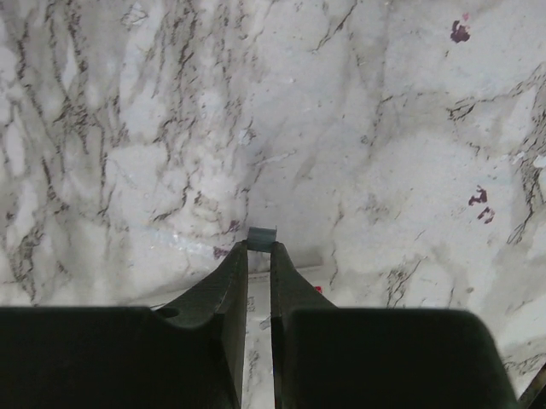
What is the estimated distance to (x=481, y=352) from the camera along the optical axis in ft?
0.103

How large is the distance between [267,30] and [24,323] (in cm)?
14.4

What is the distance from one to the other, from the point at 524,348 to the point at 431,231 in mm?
103

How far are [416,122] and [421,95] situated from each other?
0.041 ft

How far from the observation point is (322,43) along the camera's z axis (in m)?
0.147

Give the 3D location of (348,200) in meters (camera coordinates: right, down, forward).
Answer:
(0.037, -0.004, 0.169)

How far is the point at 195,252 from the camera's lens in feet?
0.580

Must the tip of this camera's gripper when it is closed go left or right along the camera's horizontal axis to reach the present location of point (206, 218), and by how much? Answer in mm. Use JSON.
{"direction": "left", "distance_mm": 28}

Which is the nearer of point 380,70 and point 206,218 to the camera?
point 380,70

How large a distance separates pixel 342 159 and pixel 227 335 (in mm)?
107

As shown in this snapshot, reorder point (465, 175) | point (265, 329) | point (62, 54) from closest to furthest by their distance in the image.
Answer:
1. point (62, 54)
2. point (465, 175)
3. point (265, 329)

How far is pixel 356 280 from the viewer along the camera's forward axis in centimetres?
18.3

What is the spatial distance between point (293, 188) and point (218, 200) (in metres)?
0.038

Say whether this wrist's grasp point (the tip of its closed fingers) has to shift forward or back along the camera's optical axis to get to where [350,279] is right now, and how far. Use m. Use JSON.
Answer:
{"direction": "forward", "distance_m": 0.034}

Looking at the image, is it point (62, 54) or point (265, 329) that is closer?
point (62, 54)

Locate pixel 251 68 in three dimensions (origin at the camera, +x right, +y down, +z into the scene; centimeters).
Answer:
(-1.1, -6.3, 14.9)

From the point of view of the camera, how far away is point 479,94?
0.506 feet

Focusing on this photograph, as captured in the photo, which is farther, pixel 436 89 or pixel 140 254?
pixel 140 254

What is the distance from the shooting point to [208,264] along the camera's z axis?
179mm

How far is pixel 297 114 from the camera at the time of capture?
15.6 cm

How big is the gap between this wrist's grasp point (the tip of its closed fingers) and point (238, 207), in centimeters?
3.1

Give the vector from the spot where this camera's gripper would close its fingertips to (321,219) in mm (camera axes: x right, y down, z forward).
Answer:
(30, -13, 23)

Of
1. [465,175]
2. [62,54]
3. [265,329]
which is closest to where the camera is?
[62,54]

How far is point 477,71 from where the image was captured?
0.496 feet

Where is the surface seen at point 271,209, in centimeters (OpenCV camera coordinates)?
(-0.2, 0.0, 17.0)

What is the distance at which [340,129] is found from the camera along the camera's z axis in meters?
0.158

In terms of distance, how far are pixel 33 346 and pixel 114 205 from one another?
5.85 inches
